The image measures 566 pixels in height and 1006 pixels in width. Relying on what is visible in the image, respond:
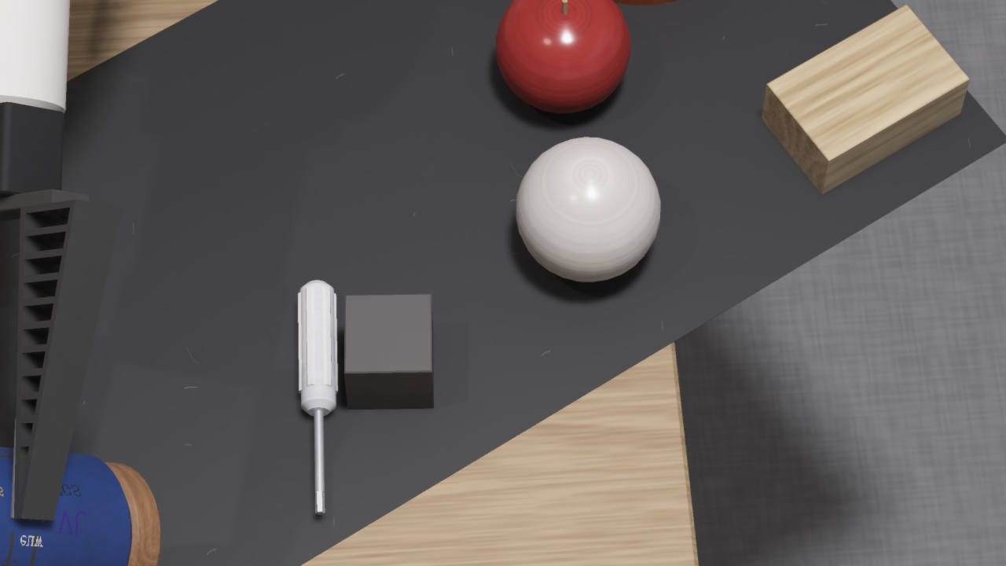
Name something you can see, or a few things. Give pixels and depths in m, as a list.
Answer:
- ball (588, 209): 1.325 m
- screwdriver (317, 366): 1.340 m

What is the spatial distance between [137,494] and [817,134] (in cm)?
38.0

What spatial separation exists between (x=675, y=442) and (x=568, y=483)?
0.053 m

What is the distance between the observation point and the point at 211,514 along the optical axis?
1.324 metres

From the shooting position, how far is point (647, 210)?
133.7cm

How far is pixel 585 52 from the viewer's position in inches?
54.09

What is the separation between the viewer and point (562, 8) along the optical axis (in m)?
1.373

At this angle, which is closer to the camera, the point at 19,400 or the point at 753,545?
the point at 19,400

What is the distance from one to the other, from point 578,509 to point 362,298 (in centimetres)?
13.6

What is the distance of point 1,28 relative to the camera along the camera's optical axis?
1.163 m

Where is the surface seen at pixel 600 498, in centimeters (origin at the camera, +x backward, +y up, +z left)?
(-132.8, -9.7, -4.4)

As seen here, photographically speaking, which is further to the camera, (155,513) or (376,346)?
(376,346)

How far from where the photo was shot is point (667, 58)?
1.435 m

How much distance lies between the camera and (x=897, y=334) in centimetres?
206.6

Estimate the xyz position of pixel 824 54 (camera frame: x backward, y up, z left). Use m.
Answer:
(-1.398, 0.108, -0.152)

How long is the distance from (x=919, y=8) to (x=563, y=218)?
92.6 centimetres

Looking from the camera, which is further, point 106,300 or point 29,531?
point 106,300

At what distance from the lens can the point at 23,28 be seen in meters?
1.167
